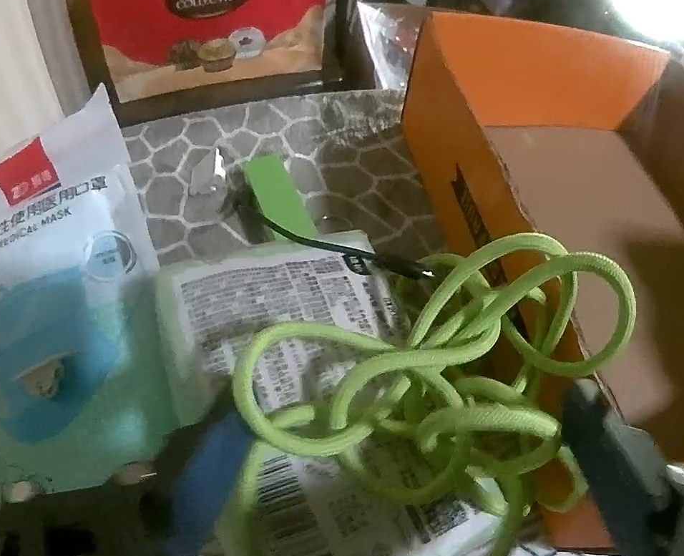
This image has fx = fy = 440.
nearest pick (the spot at (604, 295), the spot at (390, 139)): the spot at (604, 295)
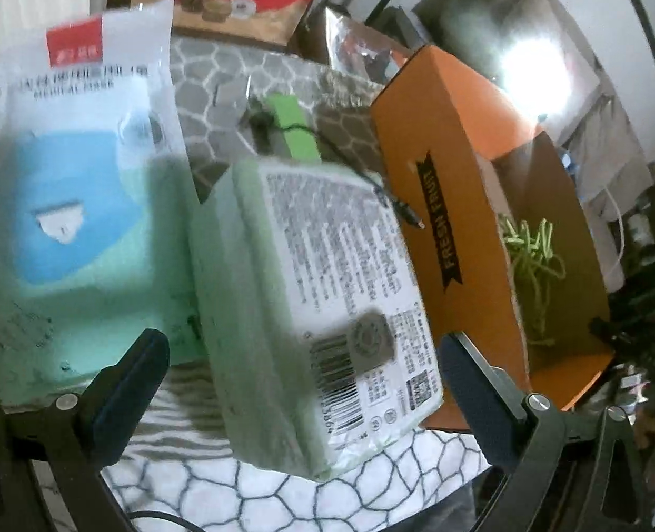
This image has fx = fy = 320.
nearest pick (the spot at (197, 16), the spot at (404, 165)): the spot at (404, 165)
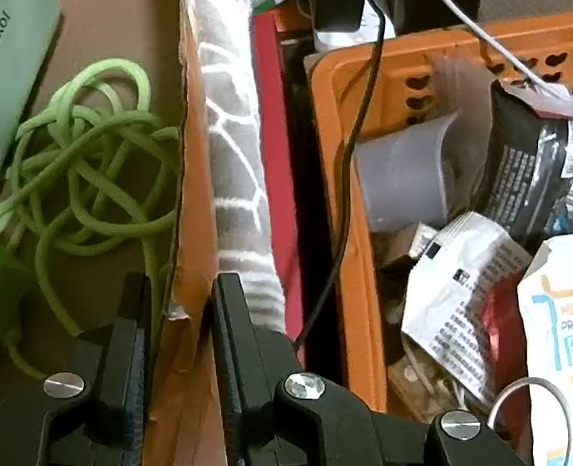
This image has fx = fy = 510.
nearest pick (the spot at (555, 49), the spot at (10, 178)): the spot at (10, 178)
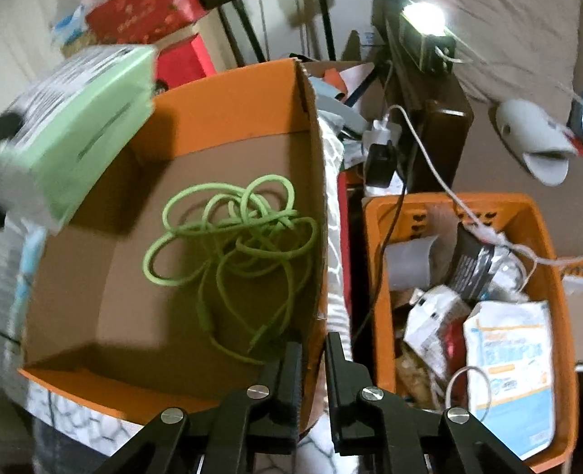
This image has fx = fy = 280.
nearest pick (the spot at (206, 67), the spot at (379, 322)): the spot at (379, 322)
